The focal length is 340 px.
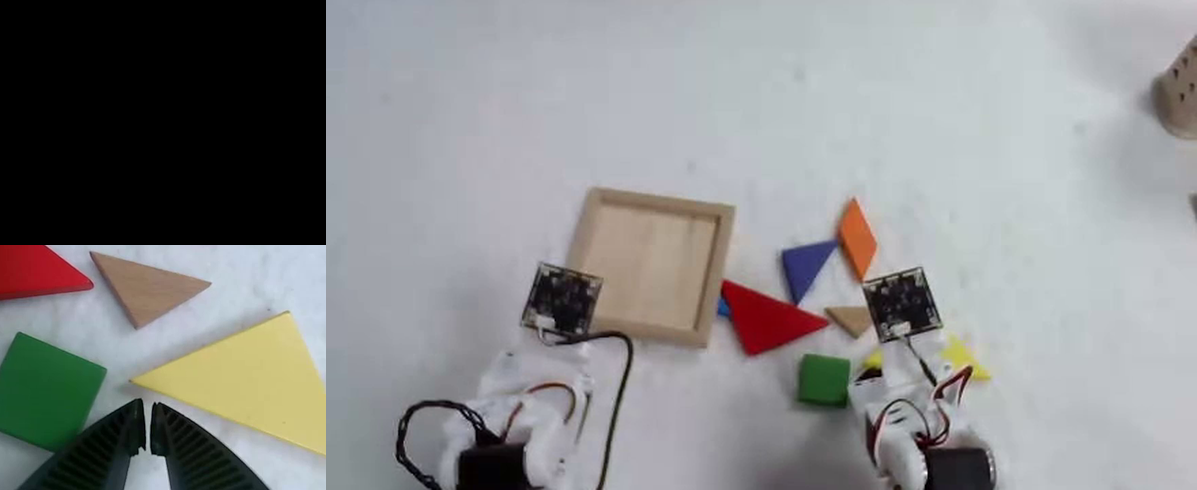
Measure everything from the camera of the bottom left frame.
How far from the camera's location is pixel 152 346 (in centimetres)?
13.7

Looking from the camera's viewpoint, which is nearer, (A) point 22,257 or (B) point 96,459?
(B) point 96,459

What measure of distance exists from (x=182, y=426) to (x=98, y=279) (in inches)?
2.67

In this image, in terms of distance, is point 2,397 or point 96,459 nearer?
point 96,459

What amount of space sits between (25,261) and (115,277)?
0.033 meters

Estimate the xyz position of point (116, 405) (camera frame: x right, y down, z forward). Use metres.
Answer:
(-0.018, 0.015, 0.134)

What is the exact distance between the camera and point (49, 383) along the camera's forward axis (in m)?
0.123

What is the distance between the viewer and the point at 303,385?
136 mm

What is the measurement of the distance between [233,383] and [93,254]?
74mm

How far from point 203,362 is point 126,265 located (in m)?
0.049

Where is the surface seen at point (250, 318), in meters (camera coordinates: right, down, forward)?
(0.036, -0.021, 0.141)

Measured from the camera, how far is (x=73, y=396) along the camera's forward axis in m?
0.123

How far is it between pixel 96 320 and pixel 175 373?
3.8 centimetres

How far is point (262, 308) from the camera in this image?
0.141 metres

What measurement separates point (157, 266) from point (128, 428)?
6.7 centimetres

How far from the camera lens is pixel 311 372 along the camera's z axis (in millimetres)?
136

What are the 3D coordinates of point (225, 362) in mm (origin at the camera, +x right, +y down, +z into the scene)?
(25, -2, 133)

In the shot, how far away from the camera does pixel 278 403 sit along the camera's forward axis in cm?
13.5

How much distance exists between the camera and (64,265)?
129 millimetres

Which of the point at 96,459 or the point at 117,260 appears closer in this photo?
the point at 96,459

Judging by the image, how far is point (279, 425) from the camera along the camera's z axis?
134 millimetres
